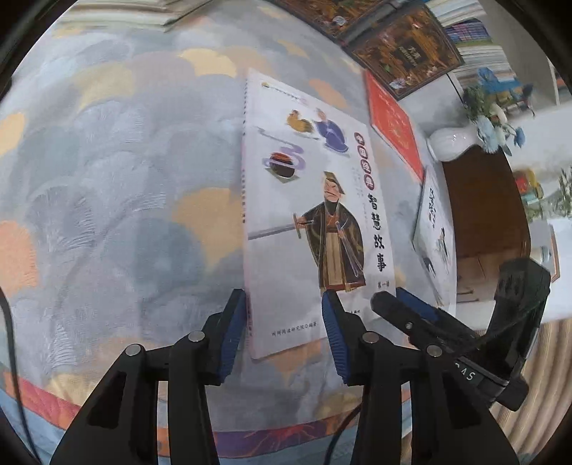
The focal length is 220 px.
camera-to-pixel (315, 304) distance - 155 mm
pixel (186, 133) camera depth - 122 mm
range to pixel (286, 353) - 134 mm
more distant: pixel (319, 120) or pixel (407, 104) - Pixel (407, 104)
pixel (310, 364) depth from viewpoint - 143 mm
